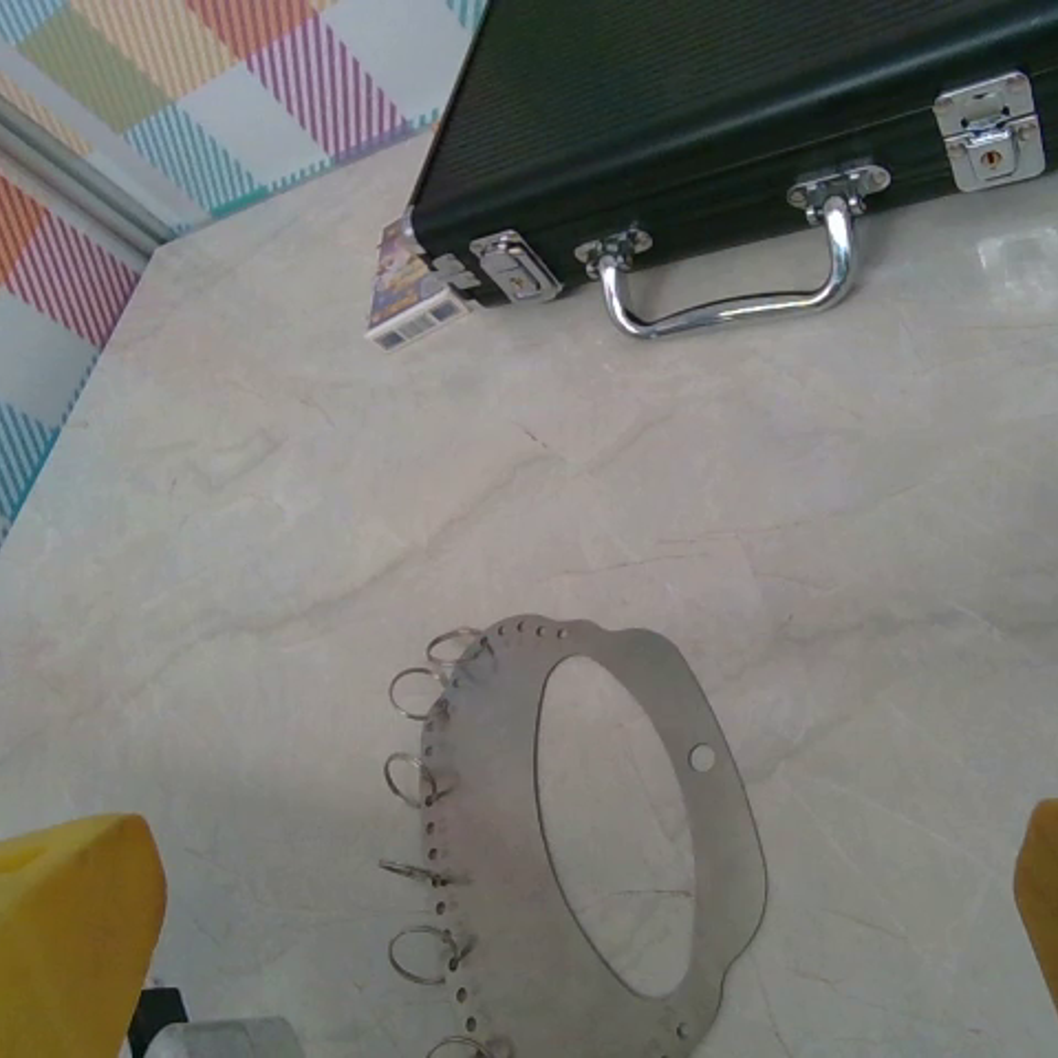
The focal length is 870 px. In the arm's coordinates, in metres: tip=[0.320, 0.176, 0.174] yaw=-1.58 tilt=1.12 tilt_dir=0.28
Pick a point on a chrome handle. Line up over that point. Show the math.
Chrome handle: pixel (732, 276)
Where the gripper would land: (936, 988)
Error right in the image ≈ -0.019 m
Error up in the image ≈ 0.258 m
Image right, in the arm's axes = (cos(yaw), sin(yaw)) = (cos(-1.58), sin(-1.58)) = (-0.009, -1.000)
Image up, in the arm's axes = (-sin(yaw), cos(yaw)) = (1.000, -0.009)
Move = error right × image right + error up × image up = -0.019 × (-0.009, -1.000) + 0.258 × (1.000, -0.009) = (0.258, 0.017) m
Target = tip + move = (0.320, 0.176) + (0.258, 0.017) = (0.578, 0.193) m
Distance to move = √(0.258² + 0.017²) = 0.259 m
Lined up before moving (within 0.02 m)? 0.259 ≥ 0.02, so no
